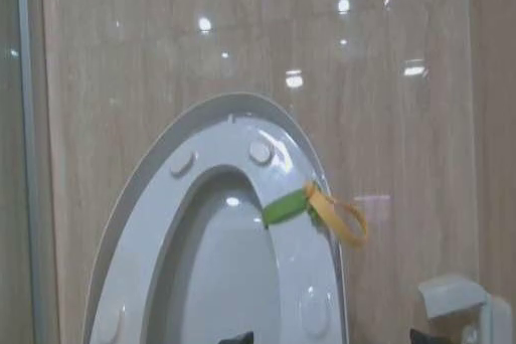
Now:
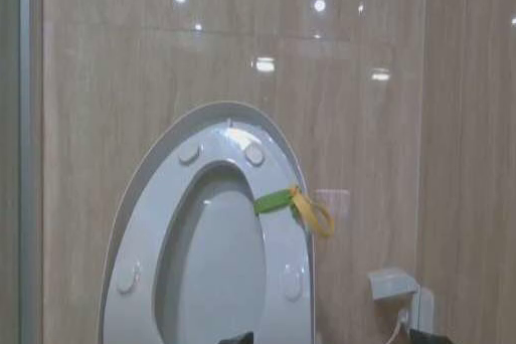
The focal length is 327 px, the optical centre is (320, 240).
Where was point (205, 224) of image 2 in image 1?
[207, 248]
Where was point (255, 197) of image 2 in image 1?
[263, 204]
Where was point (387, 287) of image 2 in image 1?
[445, 300]
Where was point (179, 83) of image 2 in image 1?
[184, 94]
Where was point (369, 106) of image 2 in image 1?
[404, 80]
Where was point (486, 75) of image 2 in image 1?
out of view
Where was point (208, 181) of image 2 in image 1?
[208, 196]
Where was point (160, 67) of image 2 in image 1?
[163, 80]
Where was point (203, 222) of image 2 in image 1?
[205, 246]
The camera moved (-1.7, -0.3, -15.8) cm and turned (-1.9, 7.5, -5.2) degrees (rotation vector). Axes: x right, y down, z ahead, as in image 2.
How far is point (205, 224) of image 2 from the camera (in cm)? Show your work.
Match in image 1: (207, 248)
Lens distortion: small
With the camera's turn undone = (207, 248) rotated by (1.9, -7.5, 5.2) degrees = (157, 224)
Parallax in x = 157 - 205 = -48 px
Pixels from centre = 157 - 320 = -163 px
Depth = (focal length * move right - pixels from centre * move ahead) / parallax = (327 * (-1.7) - (-163) * (-15.8)) / (-48) = (-555.9 - 2575.4) / (-48) = -3131.3 / (-48) = 65.2 cm
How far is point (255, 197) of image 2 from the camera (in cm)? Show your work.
Match in image 1: (263, 204)
Lens distortion: small, but non-square pixels can throw off triangulation
Depth ≈ 61.8 cm
